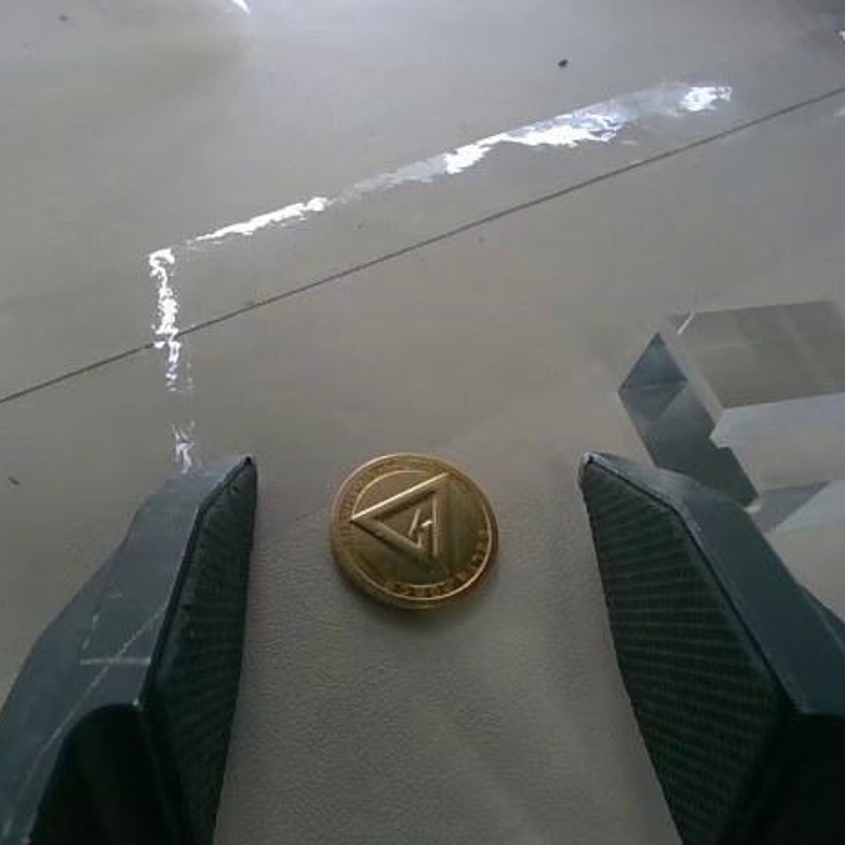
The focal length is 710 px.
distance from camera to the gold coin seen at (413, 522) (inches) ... 4.0
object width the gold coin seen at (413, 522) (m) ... 0.026
